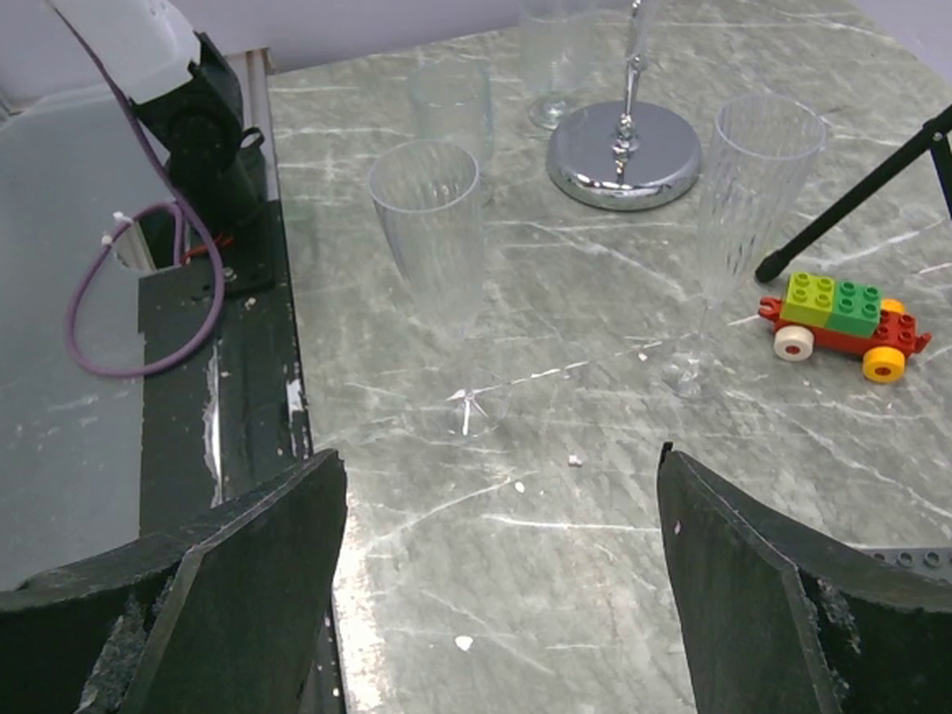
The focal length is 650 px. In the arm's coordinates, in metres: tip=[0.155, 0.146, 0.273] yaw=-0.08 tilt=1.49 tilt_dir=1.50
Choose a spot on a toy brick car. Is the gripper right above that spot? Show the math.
Toy brick car: pixel (823, 312)
Spot straight below the gripper: (542, 687)
Offset right in the image ≈ 0.204 m
Offset up in the image ≈ 0.237 m
Image right, in the arm's axes = (cos(yaw), sin(yaw)) = (cos(-0.08), sin(-0.08)) = (0.997, -0.080)
Image up, in the arm's axes = (-sin(yaw), cos(yaw)) = (0.080, 0.997)
Move = offset right × image right + offset up × image up = 0.204 × (0.997, -0.080) + 0.237 × (0.080, 0.997) = (0.222, 0.220) m
Goal = tip + move = (0.155, 0.146) + (0.222, 0.220) = (0.377, 0.366) m
Length of the move = √(0.222² + 0.220²) = 0.313 m
Lined up (within 0.02 m)? 0.313 ≥ 0.02, so no
